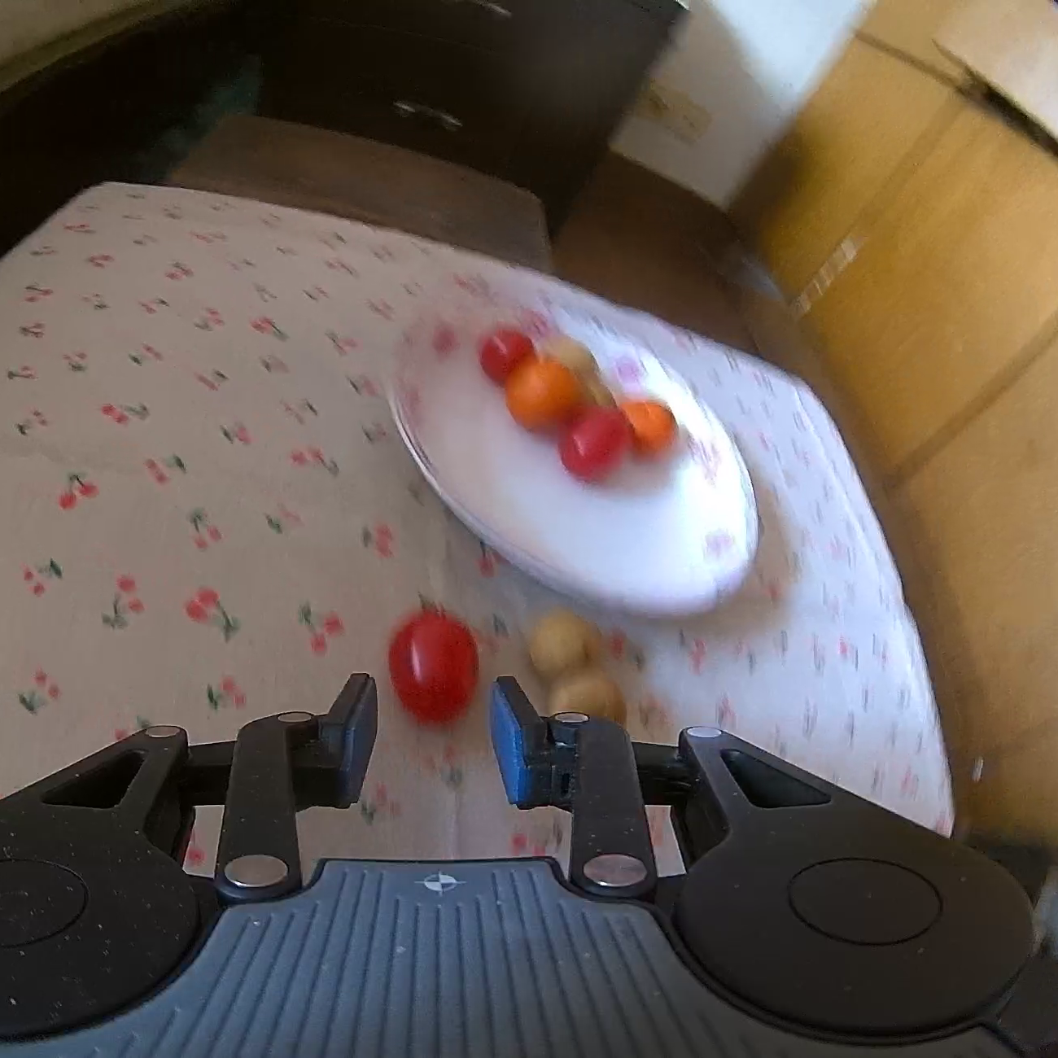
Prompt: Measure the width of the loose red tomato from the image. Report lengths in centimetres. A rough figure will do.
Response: 3cm

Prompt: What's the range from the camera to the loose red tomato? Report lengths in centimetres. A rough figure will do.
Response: 19cm

